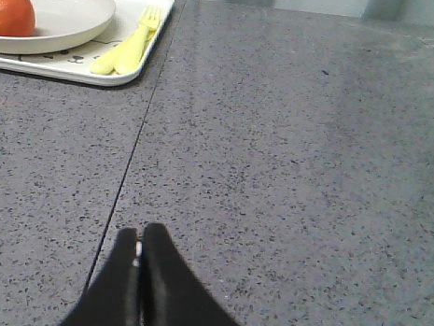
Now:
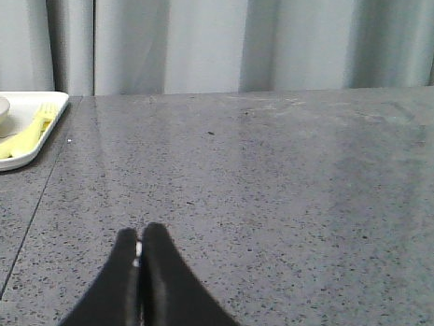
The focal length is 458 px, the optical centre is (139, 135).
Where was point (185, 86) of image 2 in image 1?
[302, 1]
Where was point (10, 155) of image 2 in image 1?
[114, 70]
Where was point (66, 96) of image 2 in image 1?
[172, 0]
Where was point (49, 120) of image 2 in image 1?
[154, 30]
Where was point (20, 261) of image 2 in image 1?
[122, 197]
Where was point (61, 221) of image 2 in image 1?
[161, 159]
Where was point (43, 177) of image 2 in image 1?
[144, 100]
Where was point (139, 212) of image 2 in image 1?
[240, 163]
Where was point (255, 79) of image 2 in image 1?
[384, 4]
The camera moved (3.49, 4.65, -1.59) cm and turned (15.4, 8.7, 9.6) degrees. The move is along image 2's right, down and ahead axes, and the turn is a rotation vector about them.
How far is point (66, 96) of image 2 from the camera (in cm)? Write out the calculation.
Same point in image 1: (172, 0)
Lens distortion: small
With the camera's turn undone = (172, 0) rotated by (-15.4, -8.7, -9.6) degrees = (90, 129)
Parallax in y = 129 - 96 = 33 px
Pixels from centre = 129 - 135 = -6 px
Depth = (focal length × move down - pixels from centre × move ahead) / parallax = (458 × 4.65 - (-6) × (-1.59)) / 33 = (2129.7 - 9.54) / 33 = 2120.16 / 33 = 64.2 cm
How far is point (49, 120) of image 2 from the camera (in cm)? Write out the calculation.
Same point in image 1: (154, 30)
Lens distortion: small
With the camera's turn undone = (154, 30) rotated by (-15.4, -8.7, -9.6) degrees = (77, 159)
Parallax in y = 159 - 120 = 39 px
Pixels from centre = 159 - 135 = 24 px
Depth = (focal length × move down - pixels from centre × move ahead) / parallax = (458 × 4.65 - 24 × (-1.59)) / 39 = (2129.7 - (-38.16)) / 39 = 2167.86 / 39 = 55.6 cm
